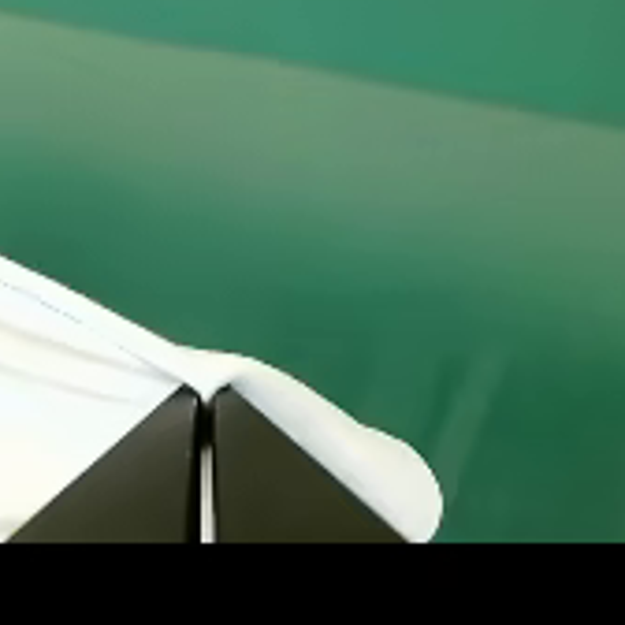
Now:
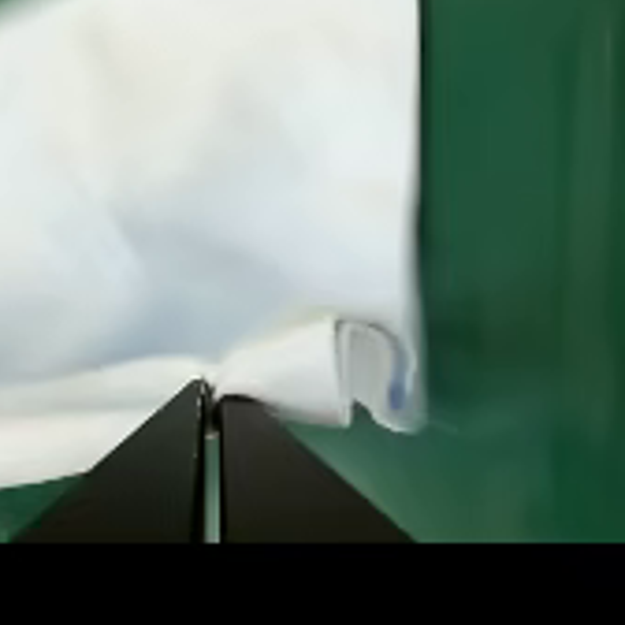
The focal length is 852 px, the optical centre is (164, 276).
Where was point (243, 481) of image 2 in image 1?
on the gripper
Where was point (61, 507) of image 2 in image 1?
on the gripper
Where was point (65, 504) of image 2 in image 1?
on the gripper
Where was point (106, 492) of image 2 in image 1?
on the gripper
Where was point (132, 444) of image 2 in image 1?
on the gripper
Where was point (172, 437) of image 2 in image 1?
on the gripper
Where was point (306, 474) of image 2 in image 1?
on the gripper
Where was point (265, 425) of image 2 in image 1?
on the gripper
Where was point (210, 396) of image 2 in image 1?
on the gripper
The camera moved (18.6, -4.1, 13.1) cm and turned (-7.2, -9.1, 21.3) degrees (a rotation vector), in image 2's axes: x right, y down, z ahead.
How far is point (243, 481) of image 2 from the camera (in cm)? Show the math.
Same point in image 1: it moves with the camera, so can't triangulate
Depth ≈ 12.1 cm
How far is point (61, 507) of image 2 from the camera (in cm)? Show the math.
Same point in image 1: it moves with the camera, so can't triangulate
Depth ≈ 11.3 cm
